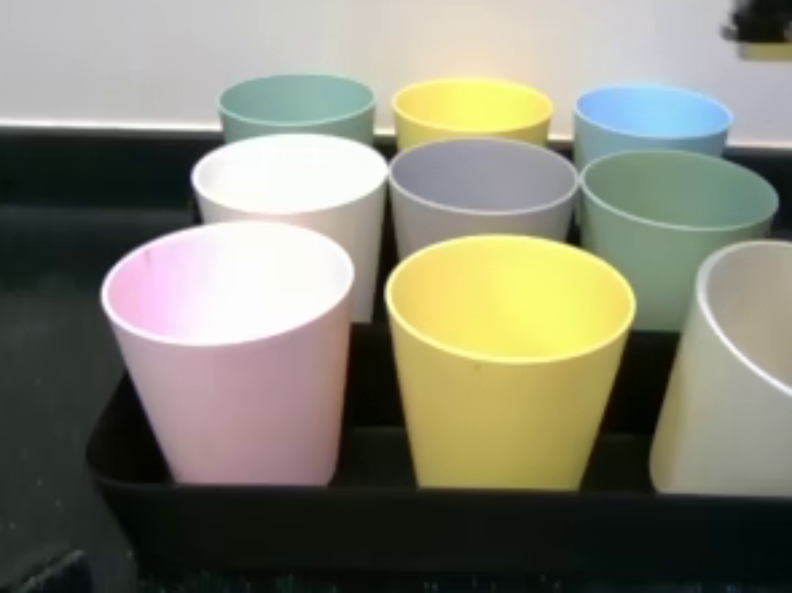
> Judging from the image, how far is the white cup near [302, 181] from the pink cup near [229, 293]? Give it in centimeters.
9.3 centimeters.
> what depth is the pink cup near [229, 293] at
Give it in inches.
11.4 inches.
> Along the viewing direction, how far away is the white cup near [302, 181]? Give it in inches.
14.4 inches.
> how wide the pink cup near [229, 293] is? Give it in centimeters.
6.5 centimeters.
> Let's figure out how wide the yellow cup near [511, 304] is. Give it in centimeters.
6.4 centimeters.
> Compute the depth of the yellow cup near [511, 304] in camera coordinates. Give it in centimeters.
30.3 centimeters.
